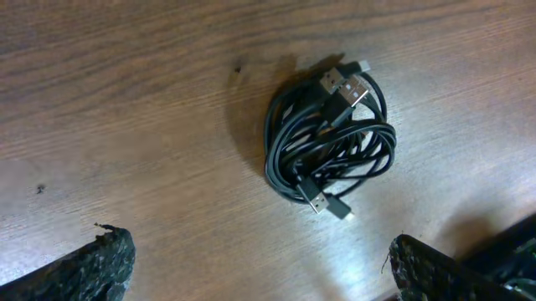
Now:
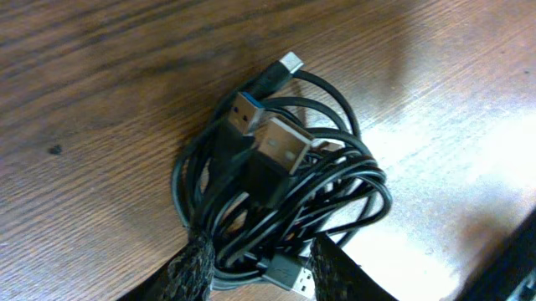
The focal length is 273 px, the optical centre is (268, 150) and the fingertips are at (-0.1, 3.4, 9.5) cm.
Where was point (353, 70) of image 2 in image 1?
[407, 65]
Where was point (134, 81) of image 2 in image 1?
[285, 42]
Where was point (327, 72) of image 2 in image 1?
[389, 62]
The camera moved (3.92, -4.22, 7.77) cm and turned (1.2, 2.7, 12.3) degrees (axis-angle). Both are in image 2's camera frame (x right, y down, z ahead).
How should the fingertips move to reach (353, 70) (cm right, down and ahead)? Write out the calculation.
Match in image 1: (407, 65)
Lens distortion: small
With the camera's turn undone = (407, 65) rotated by (-1.2, -2.7, -12.3) degrees = (370, 47)
Shift in y = 47 − 70 = -23 px
Pixels from centre = 47 − 150 = -103 px
Depth = (focal length × move down − pixels from centre × move ahead) / shift = (273 × (-4.22) − (-103) × 7.77) / (-23) = (-1152.06 − (-800.31)) / (-23) = -351.75 / (-23) = 15.3 cm
Right of the camera = (x − centre x) × depth / focal length = (353 − 268) × 15.3 / 273 = 4.8 cm
Down from the camera = (y − centre y) × depth / focal length = (70 − 150) × 15.3 / 273 = -4.5 cm
Offset = (right, down, depth) − fingertips = (4.8, -4.5, 15.3) − (-0.1, 3.4, 9.5) = (4.9, -7.9, 5.8) cm
Between the fingers? no
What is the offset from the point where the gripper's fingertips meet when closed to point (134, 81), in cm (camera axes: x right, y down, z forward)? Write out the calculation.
Match in image 1: (285, 42)
Lens distortion: small
With the camera's turn undone = (285, 42) rotated by (-1.2, -2.7, -12.3) degrees = (250, 49)
Shift in x = 250 − 134 = 116 px
Pixels from centre = 250 − 268 = -18 px
Depth = (focal length × move right − pixels from centre × move ahead) / shift = (273 × 3.92 − (-18) × 7.77) / 116 = (1070.16 − (-139.86)) / 116 = 1210.02 / 116 = 10.4 cm
Right of the camera = (x − centre x) × depth / focal length = (134 − 268) × 10.4 / 273 = -5.1 cm
Down from the camera = (y − centre y) × depth / focal length = (81 − 150) × 10.4 / 273 = -2.6 cm
Offset = (right, down, depth) − fingertips = (-5.1, -2.6, 10.4) − (-0.1, 3.4, 9.5) = (-5.0, -6.0, 0.9) cm
Between the fingers? no
